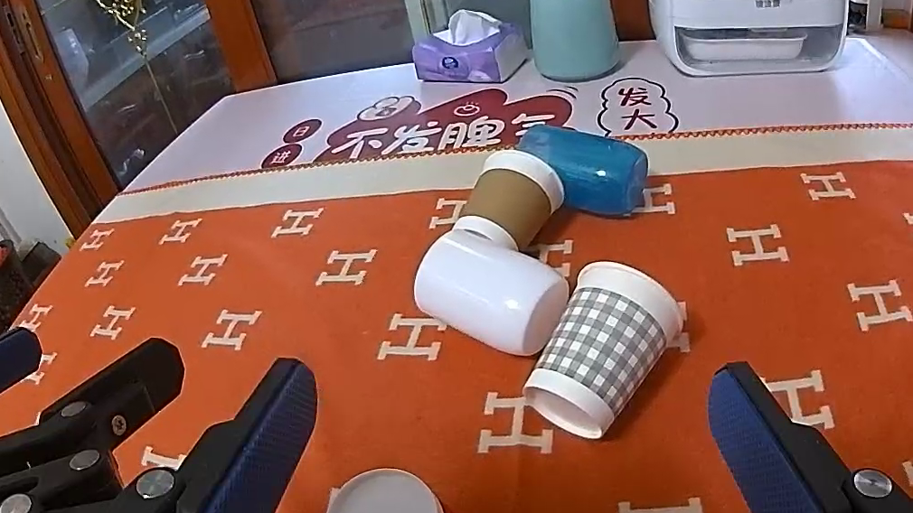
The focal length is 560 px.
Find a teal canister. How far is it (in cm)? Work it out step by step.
Position in the image: (572, 25)
Edges: (531, 27), (613, 20)
Apparent size = √((613 − 531)² + (27 − 20)²) = 82 px
True size ≈ 10.8 cm
Distance from the camera = focal length × true size / apparent size = 560 × 10.8 / 82 = 73.8 cm
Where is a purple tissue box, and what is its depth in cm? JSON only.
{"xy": [468, 55], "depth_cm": 74.6}
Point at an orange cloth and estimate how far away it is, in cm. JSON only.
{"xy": [851, 328], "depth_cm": 34.1}
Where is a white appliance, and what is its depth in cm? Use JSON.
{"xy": [751, 3], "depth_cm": 59.8}
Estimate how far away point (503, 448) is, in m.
0.324
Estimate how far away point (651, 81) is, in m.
0.696
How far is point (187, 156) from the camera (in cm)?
76.6
